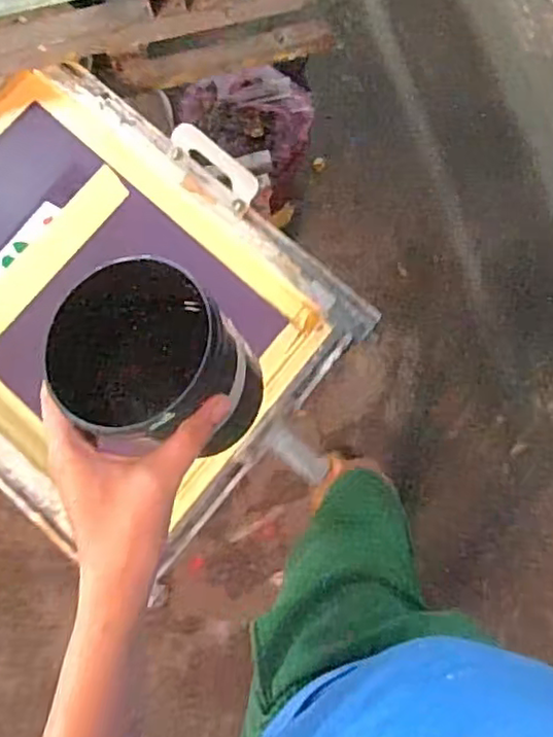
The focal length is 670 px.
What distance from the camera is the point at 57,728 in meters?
0.420

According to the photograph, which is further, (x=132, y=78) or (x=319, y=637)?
(x=132, y=78)

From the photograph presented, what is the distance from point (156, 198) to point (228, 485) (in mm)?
328

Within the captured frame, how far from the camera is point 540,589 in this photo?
1.363 metres

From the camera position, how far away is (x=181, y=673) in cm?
135.7

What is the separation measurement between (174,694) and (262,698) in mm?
830

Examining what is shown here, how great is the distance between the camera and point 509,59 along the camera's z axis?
149.3 cm

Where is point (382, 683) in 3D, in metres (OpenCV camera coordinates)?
(0.064, 0.180, 0.445)

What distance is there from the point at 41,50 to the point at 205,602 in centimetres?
103.3

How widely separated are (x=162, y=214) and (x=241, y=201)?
0.101 metres

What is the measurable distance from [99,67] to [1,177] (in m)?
0.176

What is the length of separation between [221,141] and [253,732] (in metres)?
0.920

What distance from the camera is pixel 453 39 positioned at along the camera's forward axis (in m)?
1.513

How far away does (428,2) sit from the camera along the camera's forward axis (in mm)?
1505

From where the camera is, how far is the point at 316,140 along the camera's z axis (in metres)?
1.485

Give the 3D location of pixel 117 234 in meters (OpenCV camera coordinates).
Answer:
(-0.185, -0.163, 0.771)

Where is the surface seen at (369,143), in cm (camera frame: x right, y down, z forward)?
(20.9, -51.6, 144.1)

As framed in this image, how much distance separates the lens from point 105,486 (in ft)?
1.367

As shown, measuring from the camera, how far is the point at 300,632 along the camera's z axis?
2.055 feet
